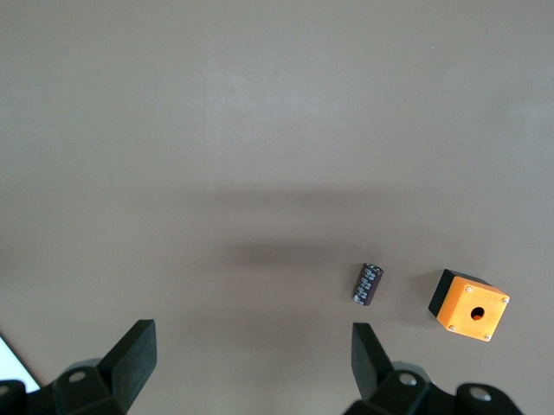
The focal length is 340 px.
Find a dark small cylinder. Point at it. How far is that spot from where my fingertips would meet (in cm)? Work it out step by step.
Where the fingertips would meet: pixel (257, 330), depth ≈ 16.4 cm
Dark small cylinder: pixel (369, 283), depth ≈ 51.7 cm
Forward = object depth − fingertip depth = 51.7 − 16.4 = 35.3 cm
Right of the fingertips ≈ 15.0 cm
Down from the fingertips ≈ 5.5 cm
Distance = √(forward² + right² + down²) = √(35.3² + 15.0² + 5.5²) = 38.7 cm
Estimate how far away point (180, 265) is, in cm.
53.7
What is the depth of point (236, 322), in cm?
55.6
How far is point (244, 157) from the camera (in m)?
0.504
